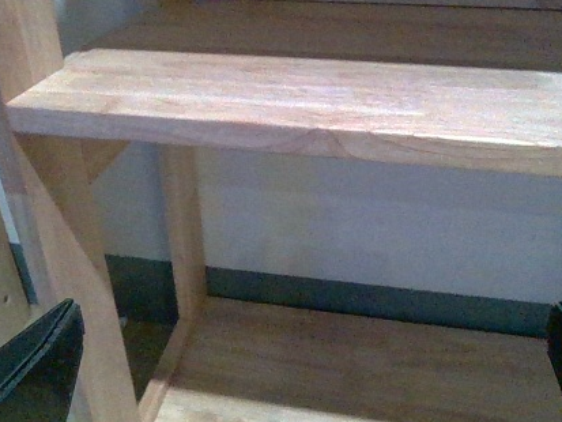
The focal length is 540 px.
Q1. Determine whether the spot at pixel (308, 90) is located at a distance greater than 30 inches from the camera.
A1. no

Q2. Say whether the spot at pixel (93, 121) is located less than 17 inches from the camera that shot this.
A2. yes

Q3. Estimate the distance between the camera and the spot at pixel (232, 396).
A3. 24.7 inches

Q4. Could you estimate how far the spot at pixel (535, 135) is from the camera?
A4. 10.6 inches

